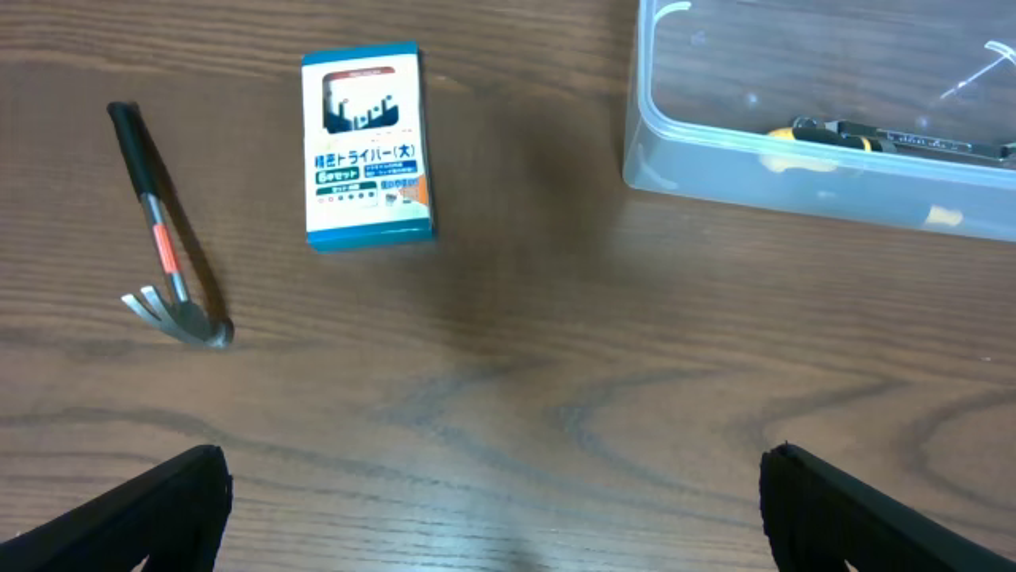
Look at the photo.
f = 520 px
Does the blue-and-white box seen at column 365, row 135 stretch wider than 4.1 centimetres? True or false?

true

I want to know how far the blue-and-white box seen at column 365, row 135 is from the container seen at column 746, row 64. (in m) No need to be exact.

0.27 metres

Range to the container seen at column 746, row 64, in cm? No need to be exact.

36 centimetres

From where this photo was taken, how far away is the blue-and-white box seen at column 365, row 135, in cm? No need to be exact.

33 centimetres

